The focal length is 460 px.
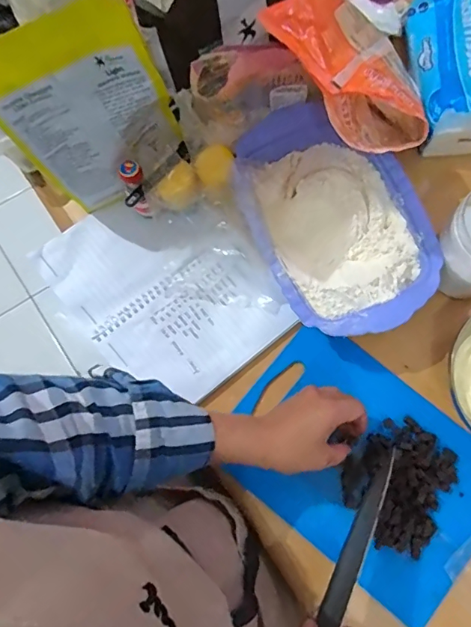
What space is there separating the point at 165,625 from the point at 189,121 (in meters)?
0.43

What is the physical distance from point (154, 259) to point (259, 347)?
0.537 feet

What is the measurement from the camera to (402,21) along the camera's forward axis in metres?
0.58

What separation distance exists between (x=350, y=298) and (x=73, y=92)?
0.34m

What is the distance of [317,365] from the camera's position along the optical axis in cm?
52.8

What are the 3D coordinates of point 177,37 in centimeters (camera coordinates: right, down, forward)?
(-5.2, -27.0, 47.6)

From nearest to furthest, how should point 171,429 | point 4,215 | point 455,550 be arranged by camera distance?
point 171,429
point 455,550
point 4,215

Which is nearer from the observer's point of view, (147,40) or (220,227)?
(147,40)

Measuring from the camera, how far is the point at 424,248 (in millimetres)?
478

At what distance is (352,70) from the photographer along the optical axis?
39.0 centimetres

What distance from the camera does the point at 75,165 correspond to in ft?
1.72

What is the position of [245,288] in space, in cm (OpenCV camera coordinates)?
(1.6, -2.8, 54.4)

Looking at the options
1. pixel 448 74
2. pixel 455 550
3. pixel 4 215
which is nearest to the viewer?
pixel 455 550

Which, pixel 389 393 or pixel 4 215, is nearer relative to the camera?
pixel 389 393

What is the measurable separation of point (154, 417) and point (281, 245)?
0.783ft

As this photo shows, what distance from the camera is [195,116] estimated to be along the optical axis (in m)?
0.49

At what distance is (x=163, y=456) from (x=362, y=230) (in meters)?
0.32

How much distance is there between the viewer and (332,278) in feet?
1.65

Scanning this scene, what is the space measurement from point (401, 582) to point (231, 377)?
0.925ft

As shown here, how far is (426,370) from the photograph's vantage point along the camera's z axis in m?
0.52

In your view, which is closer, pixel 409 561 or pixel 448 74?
pixel 409 561

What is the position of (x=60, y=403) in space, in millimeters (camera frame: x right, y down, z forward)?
(-122, 66, 353)

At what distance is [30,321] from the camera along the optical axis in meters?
1.38
